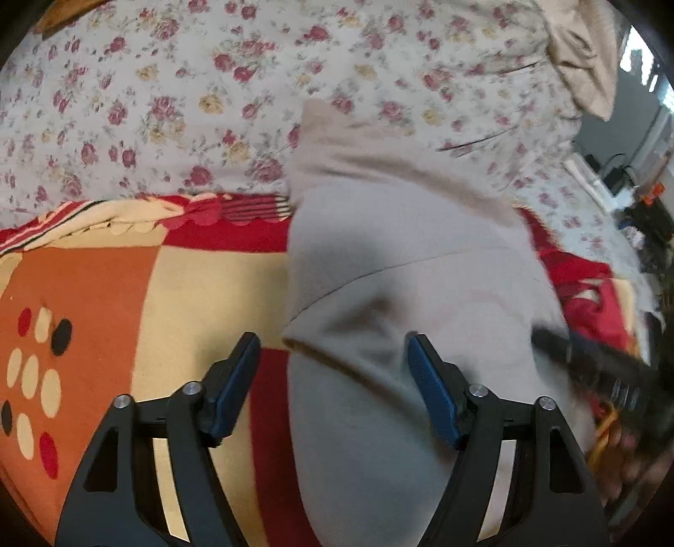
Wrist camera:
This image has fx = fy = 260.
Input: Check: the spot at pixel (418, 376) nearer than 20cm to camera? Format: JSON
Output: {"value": true}
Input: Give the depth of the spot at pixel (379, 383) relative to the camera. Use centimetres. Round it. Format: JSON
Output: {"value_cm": 11}
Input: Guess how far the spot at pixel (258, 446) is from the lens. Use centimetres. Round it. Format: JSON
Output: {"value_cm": 12}
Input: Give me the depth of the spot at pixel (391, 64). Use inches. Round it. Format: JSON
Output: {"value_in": 9}
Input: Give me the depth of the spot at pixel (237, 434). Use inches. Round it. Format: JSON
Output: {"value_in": 5}
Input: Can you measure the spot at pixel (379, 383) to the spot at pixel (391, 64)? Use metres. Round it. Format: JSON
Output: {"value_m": 0.34}
